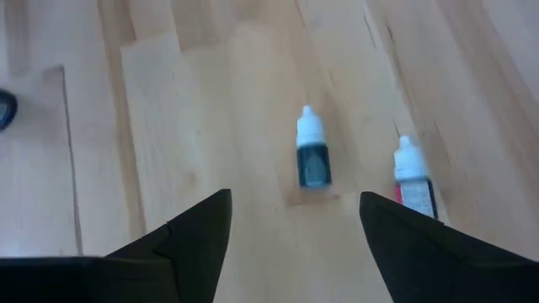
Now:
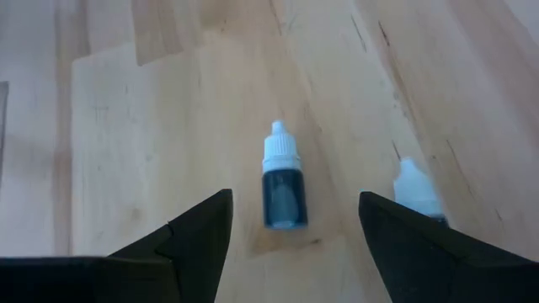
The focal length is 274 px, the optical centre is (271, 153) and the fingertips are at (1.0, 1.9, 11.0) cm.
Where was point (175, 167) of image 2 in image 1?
[221, 141]
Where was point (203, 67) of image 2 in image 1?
[239, 57]
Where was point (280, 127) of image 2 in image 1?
[310, 110]
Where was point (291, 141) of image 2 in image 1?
[319, 122]
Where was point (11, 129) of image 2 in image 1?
[72, 106]
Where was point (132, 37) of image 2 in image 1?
[173, 26]
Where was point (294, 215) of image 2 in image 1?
[323, 177]
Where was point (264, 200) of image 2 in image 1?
[298, 167]
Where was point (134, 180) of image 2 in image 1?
[188, 151]
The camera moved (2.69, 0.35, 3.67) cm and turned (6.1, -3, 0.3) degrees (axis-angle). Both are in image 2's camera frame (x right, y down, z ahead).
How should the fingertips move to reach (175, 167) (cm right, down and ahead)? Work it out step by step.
Same point in image 1: (221, 141)
Lens distortion: small
Without the rotation = (221, 141) rotated by (-6.1, 3, -0.3) degrees = (236, 170)
Shift in x = 236 - 175 = 61 px
Pixels from centre = 236 - 271 = -35 px
Depth = (focal length * move right - pixels from centre * move ahead) / shift = (274 * 2.69 - (-35) * 3.67) / 61 = (737.06 - (-128.45)) / 61 = 865.51 / 61 = 14.2 cm
Right of the camera = (x - centre x) * depth / focal length = (175 - 271) * 14.2 / 274 = -5.0 cm
Down from the camera = (y - centre y) * depth / focal length = (167 - 153) * 14.2 / 274 = 0.7 cm
Offset = (right, down, depth) - fingertips = (-5.0, 0.7, 14.2) - (1.0, 1.9, 11.0) = (-6.0, -1.2, 3.2) cm
Would the fingertips close on that exact spot? no
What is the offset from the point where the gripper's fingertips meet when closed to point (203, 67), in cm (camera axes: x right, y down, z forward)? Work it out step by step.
Same point in image 1: (239, 57)
Lens distortion: small
Without the rotation = (239, 57) rotated by (-6.1, 3, -0.3) degrees = (254, 89)
Shift in x = 254 - 203 = 51 px
Pixels from centre = 254 - 271 = -17 px
Depth = (focal length * move right - pixels from centre * move ahead) / shift = (274 * 2.69 - (-17) * 3.67) / 51 = (737.06 - (-62.39)) / 51 = 799.45 / 51 = 15.7 cm
Right of the camera = (x - centre x) * depth / focal length = (203 - 271) * 15.7 / 274 = -3.9 cm
Down from the camera = (y - centre y) * depth / focal length = (67 - 153) * 15.7 / 274 = -4.9 cm
Offset = (right, down, depth) - fingertips = (-3.9, -4.9, 15.7) - (1.0, 1.9, 11.0) = (-4.9, -6.8, 4.7) cm
Would the fingertips close on that exact spot? no
